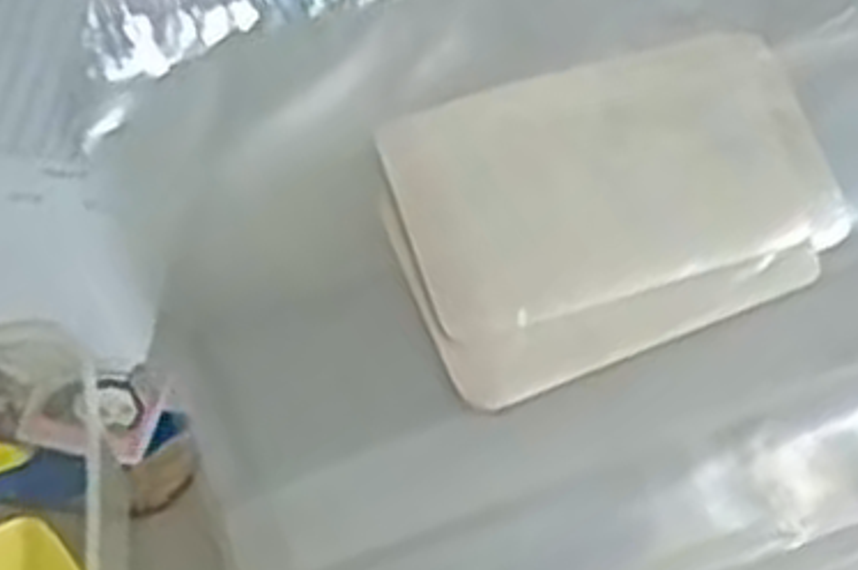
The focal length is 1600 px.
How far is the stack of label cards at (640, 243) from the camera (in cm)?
52.9
